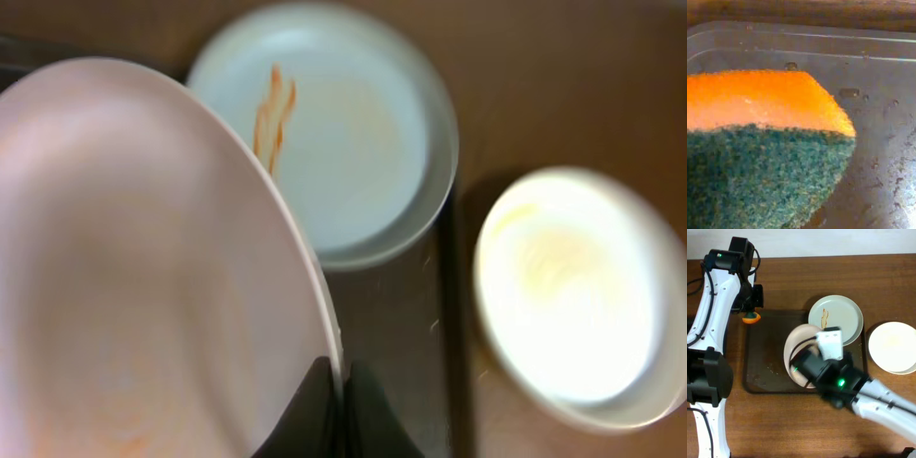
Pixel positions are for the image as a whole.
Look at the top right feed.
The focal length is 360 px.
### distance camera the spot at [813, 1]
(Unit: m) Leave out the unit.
0.213

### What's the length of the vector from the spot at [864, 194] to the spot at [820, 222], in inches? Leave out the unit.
1.4

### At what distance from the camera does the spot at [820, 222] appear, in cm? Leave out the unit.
24.8

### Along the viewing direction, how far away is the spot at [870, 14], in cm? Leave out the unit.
22.4

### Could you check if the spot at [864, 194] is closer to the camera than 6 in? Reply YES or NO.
NO

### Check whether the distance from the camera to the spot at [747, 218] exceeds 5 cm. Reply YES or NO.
YES

